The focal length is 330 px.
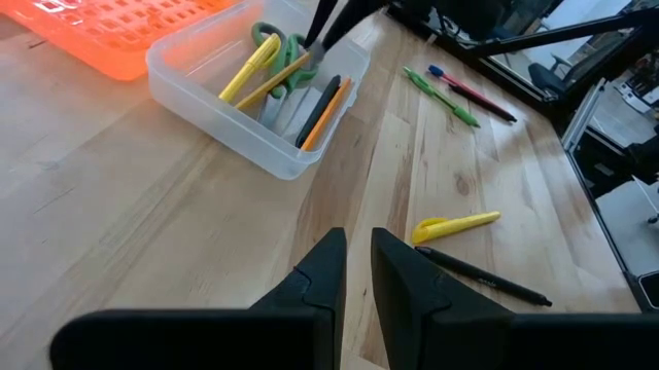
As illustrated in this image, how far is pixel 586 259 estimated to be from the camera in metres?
0.394

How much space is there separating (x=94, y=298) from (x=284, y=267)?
0.097 m

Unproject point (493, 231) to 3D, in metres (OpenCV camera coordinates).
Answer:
(0.166, 0.045, 0.340)

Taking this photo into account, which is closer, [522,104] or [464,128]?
[464,128]

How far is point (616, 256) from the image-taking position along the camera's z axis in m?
0.438

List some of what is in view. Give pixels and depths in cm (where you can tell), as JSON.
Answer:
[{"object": "clear supply box", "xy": [206, 113]}, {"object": "black pen", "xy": [320, 103], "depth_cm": 31.6}, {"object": "yellow marker", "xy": [250, 63], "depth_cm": 28.9}]

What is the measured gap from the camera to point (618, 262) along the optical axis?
0.428 m

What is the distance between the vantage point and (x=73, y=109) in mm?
207

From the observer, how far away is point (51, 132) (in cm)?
19.2

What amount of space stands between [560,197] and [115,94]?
54.0 centimetres

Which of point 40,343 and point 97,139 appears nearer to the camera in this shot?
point 40,343

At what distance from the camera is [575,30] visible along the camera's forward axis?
0.587 metres

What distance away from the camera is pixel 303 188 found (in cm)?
25.6

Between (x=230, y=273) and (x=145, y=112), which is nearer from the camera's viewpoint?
(x=230, y=273)

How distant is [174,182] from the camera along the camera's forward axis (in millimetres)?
208

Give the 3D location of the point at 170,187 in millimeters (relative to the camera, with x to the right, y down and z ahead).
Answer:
(-100, 0, 205)

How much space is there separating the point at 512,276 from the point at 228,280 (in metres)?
0.257

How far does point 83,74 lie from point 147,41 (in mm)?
60
